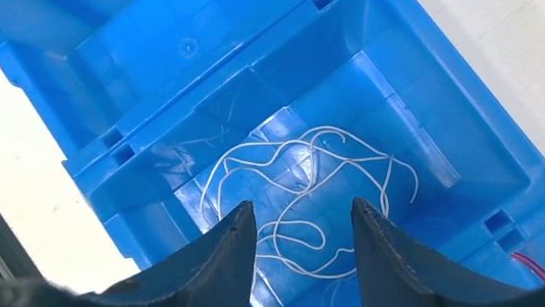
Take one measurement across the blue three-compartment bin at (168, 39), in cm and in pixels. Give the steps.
Physical size ≈ 24.4 cm
Edges: (122, 253), (423, 9)
Size in the image = √((423 - 122)² + (253 - 9)²) = 387 px
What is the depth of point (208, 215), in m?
0.32
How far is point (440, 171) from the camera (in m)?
0.30
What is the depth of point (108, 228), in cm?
27.3
